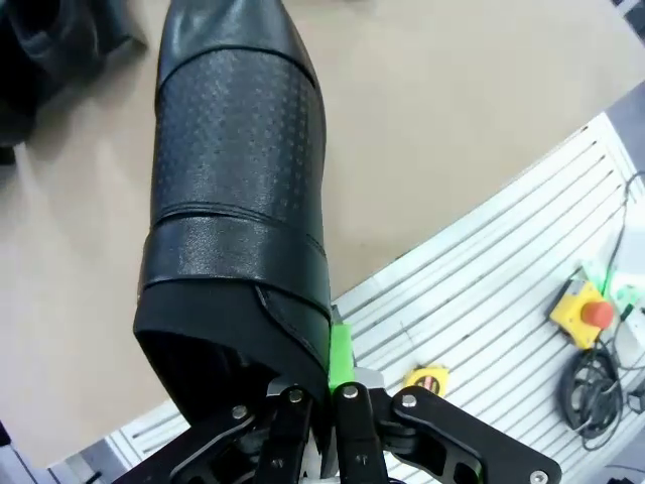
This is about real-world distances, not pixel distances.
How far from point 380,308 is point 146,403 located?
1.062 ft

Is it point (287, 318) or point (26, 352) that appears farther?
point (26, 352)

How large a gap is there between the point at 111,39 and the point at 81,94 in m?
0.111

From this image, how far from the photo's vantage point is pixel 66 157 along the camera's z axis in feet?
1.195

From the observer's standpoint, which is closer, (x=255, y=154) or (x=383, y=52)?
(x=255, y=154)

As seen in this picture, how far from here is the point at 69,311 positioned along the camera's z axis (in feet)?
1.170

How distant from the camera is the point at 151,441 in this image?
49.0cm

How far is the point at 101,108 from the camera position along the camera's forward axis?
0.367m

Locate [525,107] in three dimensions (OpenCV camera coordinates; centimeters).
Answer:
(23.6, -16.5, 36.3)

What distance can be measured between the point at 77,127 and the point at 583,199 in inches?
29.42

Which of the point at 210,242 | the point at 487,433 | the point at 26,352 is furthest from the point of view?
the point at 26,352

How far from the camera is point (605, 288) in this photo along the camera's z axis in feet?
1.518

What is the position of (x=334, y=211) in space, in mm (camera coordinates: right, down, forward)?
(10, -36, 359)

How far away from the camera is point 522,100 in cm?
36.3

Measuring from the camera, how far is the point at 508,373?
486 mm

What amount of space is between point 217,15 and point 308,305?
0.120 meters

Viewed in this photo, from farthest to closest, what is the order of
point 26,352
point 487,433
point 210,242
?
point 26,352 → point 210,242 → point 487,433

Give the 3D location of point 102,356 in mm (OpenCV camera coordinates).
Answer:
(-255, 124, 354)

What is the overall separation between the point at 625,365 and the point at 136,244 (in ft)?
2.528

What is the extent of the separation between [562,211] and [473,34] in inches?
12.11

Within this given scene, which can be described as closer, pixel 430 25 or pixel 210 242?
pixel 210 242

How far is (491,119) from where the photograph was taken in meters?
0.362

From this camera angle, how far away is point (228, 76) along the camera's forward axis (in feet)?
0.393
